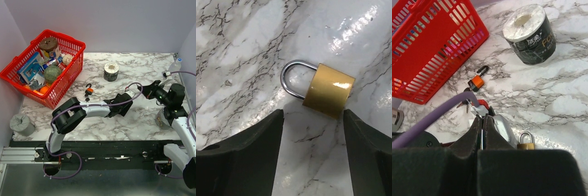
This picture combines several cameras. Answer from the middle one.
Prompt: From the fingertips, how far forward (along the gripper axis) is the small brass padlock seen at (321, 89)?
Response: 0.9 cm or so.

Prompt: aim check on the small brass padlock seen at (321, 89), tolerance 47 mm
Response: Yes.

